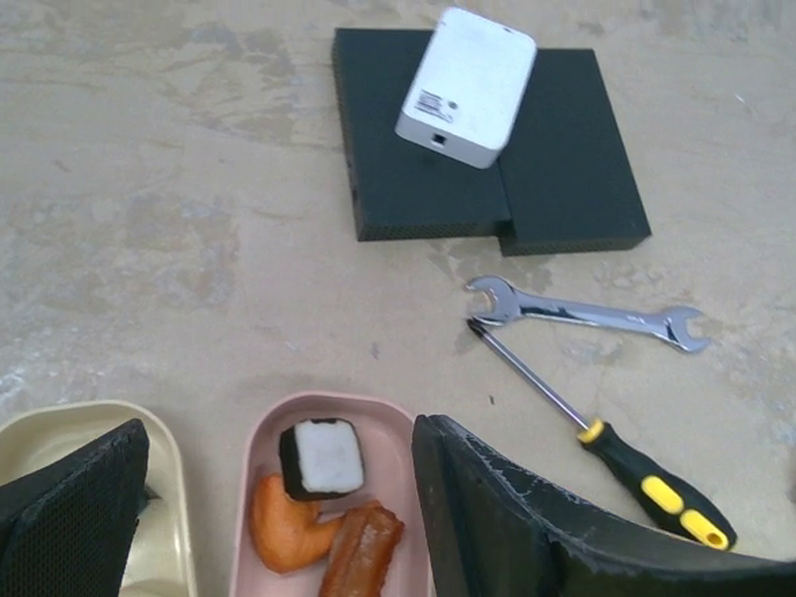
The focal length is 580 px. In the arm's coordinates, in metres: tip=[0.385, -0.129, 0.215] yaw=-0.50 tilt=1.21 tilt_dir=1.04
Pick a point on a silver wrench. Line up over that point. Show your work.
Silver wrench: at (516, 304)
Going straight down, the gripper lands at: (270, 490)
Error right in the image ~ 0.160 m
Error up in the image ~ 0.123 m
Image right, in the arm's axes = (cos(yaw), sin(yaw)) = (cos(-0.50), sin(-0.50)) = (0.878, -0.479)
Image up, in the arm's axes = (-sin(yaw), cos(yaw)) = (0.479, 0.878)
Move = error right * image right + error up * image up = 0.160 * (0.878, -0.479) + 0.123 * (0.479, 0.878) = (0.199, 0.031) m
Goal = tip + move = (0.385, -0.129) + (0.199, 0.031) = (0.584, -0.098) m
Length of the move = sqrt(0.199**2 + 0.031**2) = 0.201 m
Already lined up (within 0.02 m)? 0.201 >= 0.02, so no
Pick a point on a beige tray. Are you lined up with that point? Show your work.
Beige tray: at (47, 432)
Going straight down, the gripper lands at: (270, 490)
Error right in the image ~ -0.121 m
Error up in the image ~ 0.028 m
Image right, in the arm's axes = (cos(yaw), sin(yaw)) = (cos(-0.50), sin(-0.50)) = (0.878, -0.479)
Image up, in the arm's axes = (-sin(yaw), cos(yaw)) = (0.479, 0.878)
Move = error right * image right + error up * image up = -0.121 * (0.878, -0.479) + 0.028 * (0.479, 0.878) = (-0.093, 0.083) m
Goal = tip + move = (0.385, -0.129) + (-0.093, 0.083) = (0.292, -0.046) m
Length of the move = sqrt((-0.093)**2 + 0.083**2) = 0.125 m
Lined up (within 0.02 m)? 0.125 >= 0.02, so no
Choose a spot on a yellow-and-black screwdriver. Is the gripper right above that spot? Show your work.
Yellow-and-black screwdriver: at (680, 509)
Going straight down, the gripper lands at: (270, 490)
Error right in the image ~ 0.236 m
Error up in the image ~ -0.009 m
Image right, in the arm's axes = (cos(yaw), sin(yaw)) = (cos(-0.50), sin(-0.50)) = (0.878, -0.479)
Image up, in the arm's axes = (-sin(yaw), cos(yaw)) = (0.479, 0.878)
Move = error right * image right + error up * image up = 0.236 * (0.878, -0.479) + (-0.009) * (0.479, 0.878) = (0.203, -0.121) m
Goal = tip + move = (0.385, -0.129) + (0.203, -0.121) = (0.588, -0.250) m
Length of the move = sqrt(0.203**2 + (-0.121)**2) = 0.236 m
Lined up (within 0.02 m)? 0.236 >= 0.02, so no
